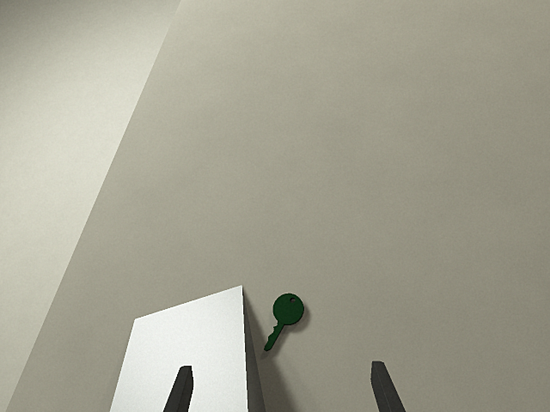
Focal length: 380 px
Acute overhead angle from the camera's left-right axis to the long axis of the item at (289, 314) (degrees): 77°
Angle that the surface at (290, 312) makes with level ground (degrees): 0°
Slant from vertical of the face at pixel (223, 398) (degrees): 66°
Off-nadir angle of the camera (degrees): 35°
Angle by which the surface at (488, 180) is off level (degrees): 0°
